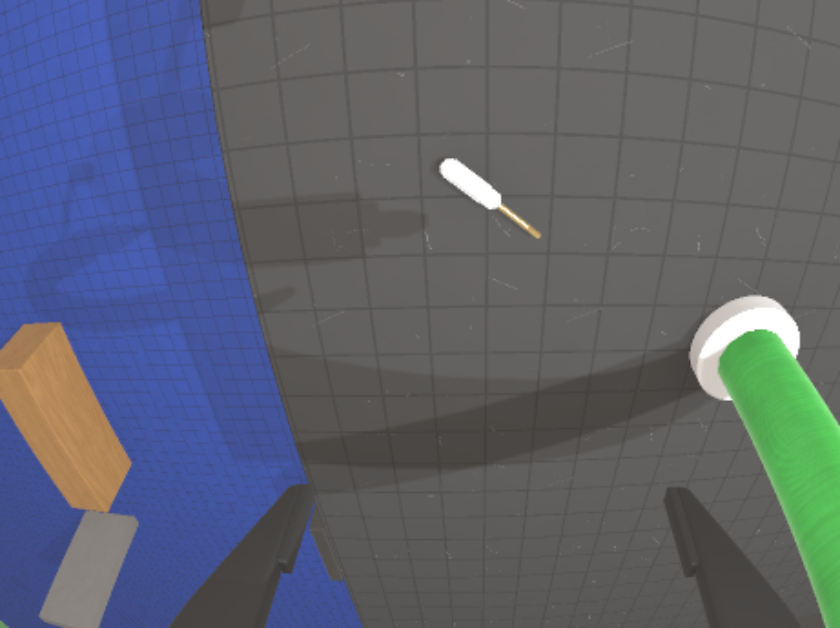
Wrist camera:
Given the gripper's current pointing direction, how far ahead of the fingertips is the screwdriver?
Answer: 219 mm
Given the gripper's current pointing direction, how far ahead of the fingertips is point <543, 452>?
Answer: 252 mm
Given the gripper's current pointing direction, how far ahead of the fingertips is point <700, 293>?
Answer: 244 mm
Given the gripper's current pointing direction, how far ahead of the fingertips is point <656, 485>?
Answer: 261 mm
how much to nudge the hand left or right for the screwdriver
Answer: Left 6 mm
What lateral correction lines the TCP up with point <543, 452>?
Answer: Right 49 mm
